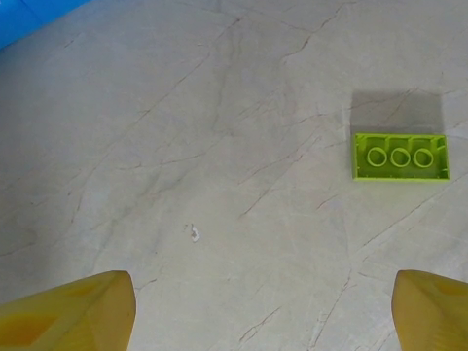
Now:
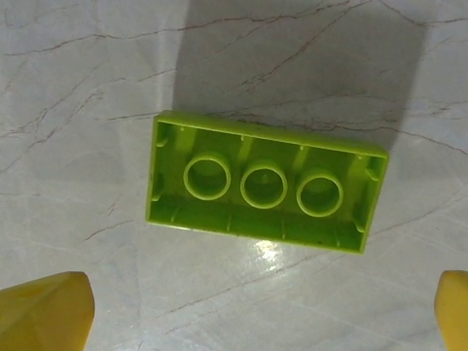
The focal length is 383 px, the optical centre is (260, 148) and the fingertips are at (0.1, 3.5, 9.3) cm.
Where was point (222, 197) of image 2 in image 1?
[384, 164]
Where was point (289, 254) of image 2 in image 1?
[415, 200]
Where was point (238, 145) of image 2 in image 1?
[384, 143]
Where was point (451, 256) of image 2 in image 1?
out of view
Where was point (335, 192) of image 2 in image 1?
[428, 156]
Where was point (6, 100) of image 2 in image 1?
[281, 145]
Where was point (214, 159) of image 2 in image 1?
[377, 149]
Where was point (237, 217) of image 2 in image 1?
[393, 172]
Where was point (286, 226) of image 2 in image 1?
[414, 172]
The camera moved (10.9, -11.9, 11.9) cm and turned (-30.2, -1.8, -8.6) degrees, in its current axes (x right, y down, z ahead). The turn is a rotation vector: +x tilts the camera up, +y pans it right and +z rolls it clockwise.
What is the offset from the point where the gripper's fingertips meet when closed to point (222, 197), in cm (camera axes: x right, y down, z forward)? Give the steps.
In image 1: (384, 164)
Lens distortion: small
Corrected for the turn = (384, 164) rotated by (30.2, 1.8, 8.6) degrees = (425, -31)
Parallax in y = -31 - 197 = -228 px
Pixels from centre = -31 - 148 = -179 px
Depth = (focal length * move down - pixels from centre * move ahead) / parallax = (383 * (-11.9) - (-179) * 11.9) / (-228) = (-4557.7 - (-2130.1)) / (-228) = -2427.6 / (-228) = 10.6 cm
Right of the camera = (x - centre x) * depth / focal length = (222 - 260) * 10.6 / 383 = -1.1 cm
Down from the camera = (y - centre y) * depth / focal length = (197 - 148) * 10.6 / 383 = 1.4 cm
Offset = (right, down, depth) - fingertips = (-1.1, 1.4, 10.6) - (0.1, 3.5, 9.3) = (-1.2, -2.1, 1.3) cm
Would the fingertips close on that exact spot? no
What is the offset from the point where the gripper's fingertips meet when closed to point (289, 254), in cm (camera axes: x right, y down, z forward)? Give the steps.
In image 1: (415, 200)
Lens distortion: small
Corrected for the turn = (415, 200) rotated by (30.2, 1.8, 8.6) degrees = (444, 16)
Parallax in y = 16 - 254 = -238 px
Pixels from centre = 16 - 148 = -132 px
Depth = (focal length * move down - pixels from centre * move ahead) / parallax = (383 * (-11.9) - (-132) * 11.9) / (-238) = (-4557.7 - (-1570.8)) / (-238) = -2986.9 / (-238) = 12.6 cm
Right of the camera = (x - centre x) * depth / focal length = (289 - 260) * 12.6 / 383 = 1.0 cm
Down from the camera = (y - centre y) * depth / focal length = (254 - 148) * 12.6 / 383 = 3.5 cm
Offset = (right, down, depth) - fingertips = (1.0, 3.5, 12.6) - (0.1, 3.5, 9.3) = (0.9, 0.0, 3.3) cm
Would the fingertips close on that exact spot? no
